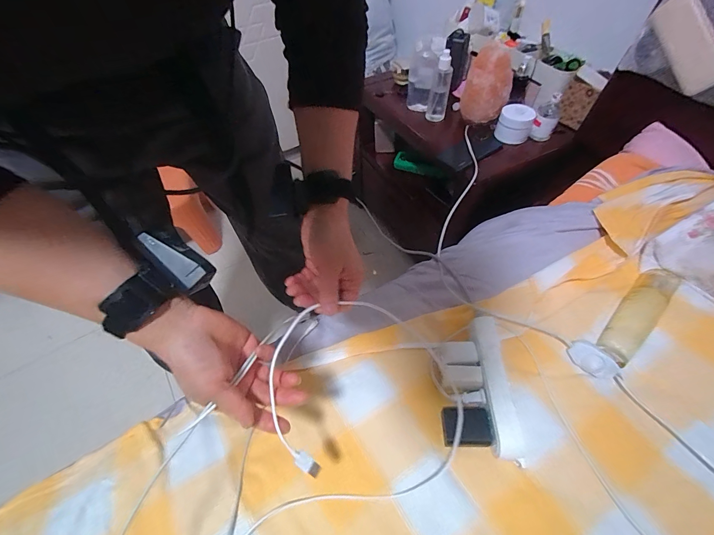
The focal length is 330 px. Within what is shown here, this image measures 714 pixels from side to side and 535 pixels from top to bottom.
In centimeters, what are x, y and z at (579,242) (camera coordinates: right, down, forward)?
(37.8, -4.2, 56.2)

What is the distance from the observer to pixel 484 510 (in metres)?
0.372

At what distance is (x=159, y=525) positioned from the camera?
37.3 centimetres

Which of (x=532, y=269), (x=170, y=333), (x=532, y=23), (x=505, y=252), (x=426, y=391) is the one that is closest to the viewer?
(x=170, y=333)

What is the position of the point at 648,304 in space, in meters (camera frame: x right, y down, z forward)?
(0.424, 0.054, 0.481)

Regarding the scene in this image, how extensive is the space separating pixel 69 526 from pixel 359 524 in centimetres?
34.5

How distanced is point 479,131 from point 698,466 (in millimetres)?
738

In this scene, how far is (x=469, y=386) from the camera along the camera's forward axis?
42.8 centimetres

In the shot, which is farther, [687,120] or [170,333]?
[687,120]

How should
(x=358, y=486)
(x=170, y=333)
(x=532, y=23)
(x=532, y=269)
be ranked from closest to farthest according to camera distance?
1. (x=170, y=333)
2. (x=358, y=486)
3. (x=532, y=269)
4. (x=532, y=23)

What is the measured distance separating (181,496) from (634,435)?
0.561 meters

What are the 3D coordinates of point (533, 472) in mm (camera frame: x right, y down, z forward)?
(208, 242, 390)

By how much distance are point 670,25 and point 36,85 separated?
0.956 meters

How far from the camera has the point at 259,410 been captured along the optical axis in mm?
336

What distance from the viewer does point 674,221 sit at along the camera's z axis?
22.08 inches

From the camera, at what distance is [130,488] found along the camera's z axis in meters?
0.418

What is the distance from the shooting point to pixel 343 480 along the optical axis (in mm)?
387

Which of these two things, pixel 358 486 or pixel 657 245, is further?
pixel 657 245

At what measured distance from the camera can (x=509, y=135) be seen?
0.829m

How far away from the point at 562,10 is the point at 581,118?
33.7 cm

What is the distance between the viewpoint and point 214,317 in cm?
33.1

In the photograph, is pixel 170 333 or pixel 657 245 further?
pixel 657 245

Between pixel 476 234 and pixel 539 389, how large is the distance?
0.337 metres
